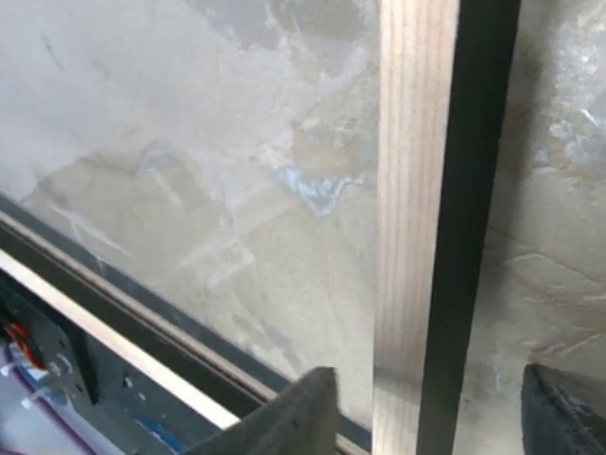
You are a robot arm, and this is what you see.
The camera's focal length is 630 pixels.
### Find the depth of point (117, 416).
40.2 centimetres.

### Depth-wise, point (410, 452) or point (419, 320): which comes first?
I'd say point (419, 320).

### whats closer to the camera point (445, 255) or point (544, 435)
That would be point (544, 435).

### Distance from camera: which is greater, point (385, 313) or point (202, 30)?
Point (202, 30), I'd say.

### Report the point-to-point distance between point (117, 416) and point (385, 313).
Best guess: 30.9 centimetres.

